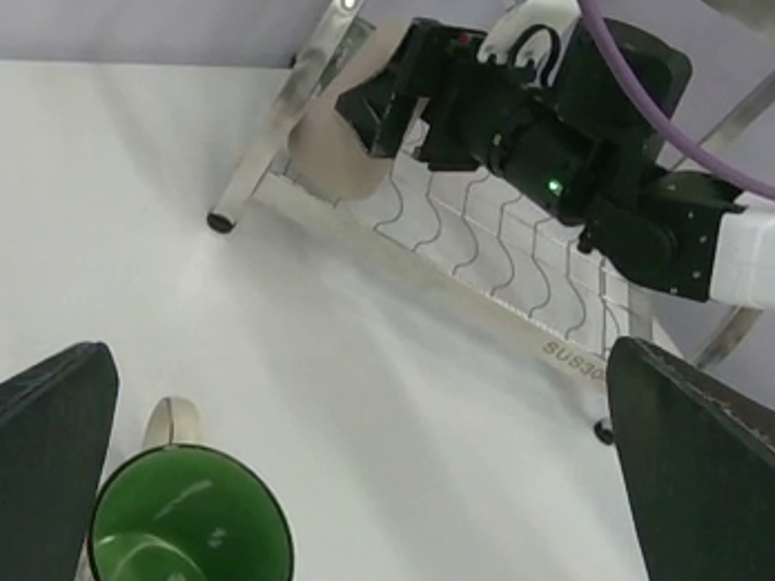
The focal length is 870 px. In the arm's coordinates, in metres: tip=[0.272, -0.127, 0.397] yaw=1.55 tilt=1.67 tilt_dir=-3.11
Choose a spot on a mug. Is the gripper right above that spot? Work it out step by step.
Mug: at (190, 559)
Where the gripper would land: below the image
Gap right in the image ≈ 0.067 m
Gap up in the image ≈ 0.143 m
Image right, in the arm's axes = (cos(yaw), sin(yaw)) = (cos(1.55), sin(1.55)) = (0.021, 1.000)
Image up, in the arm's axes = (-sin(yaw), cos(yaw)) = (-1.000, 0.021)
Move = gap right * image right + gap up * image up = 0.067 * (0.021, 1.000) + 0.143 * (-1.000, 0.021) = (-0.142, 0.070) m
Goal = tip + move = (0.272, -0.127) + (-0.142, 0.070) = (0.130, -0.057) m
Distance to move = sqrt((-0.142)^2 + 0.070^2) = 0.158 m
Lined up (within 0.02 m)? 0.158 >= 0.02, so no
